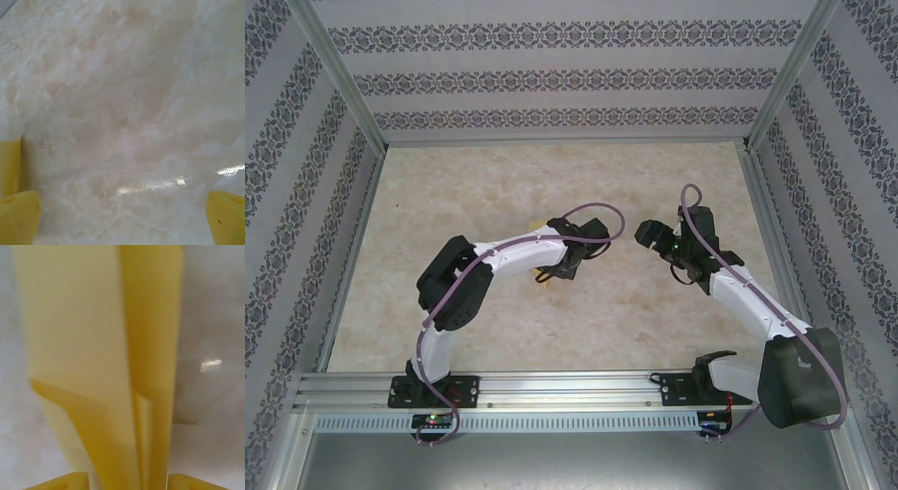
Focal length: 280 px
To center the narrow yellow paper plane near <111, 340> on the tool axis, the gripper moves 1 centimetre to the left and 3 centimetres up.
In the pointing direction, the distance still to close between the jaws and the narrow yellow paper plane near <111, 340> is 5 centimetres.
